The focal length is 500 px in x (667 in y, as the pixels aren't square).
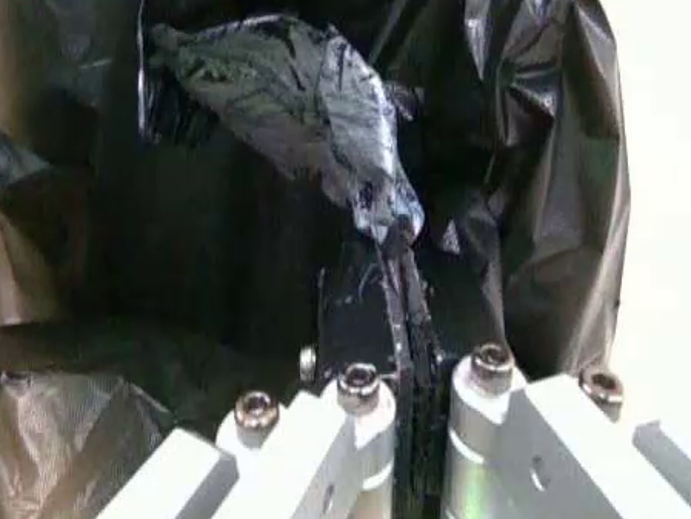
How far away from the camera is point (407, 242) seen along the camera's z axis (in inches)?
4.66

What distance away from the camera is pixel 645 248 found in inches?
9.70

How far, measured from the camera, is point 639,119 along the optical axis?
23.4 cm

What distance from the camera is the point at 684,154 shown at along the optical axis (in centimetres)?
23.1

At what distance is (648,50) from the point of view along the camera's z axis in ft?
0.733

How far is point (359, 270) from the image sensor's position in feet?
0.379

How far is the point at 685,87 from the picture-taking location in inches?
8.82

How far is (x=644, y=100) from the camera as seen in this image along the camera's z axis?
230mm
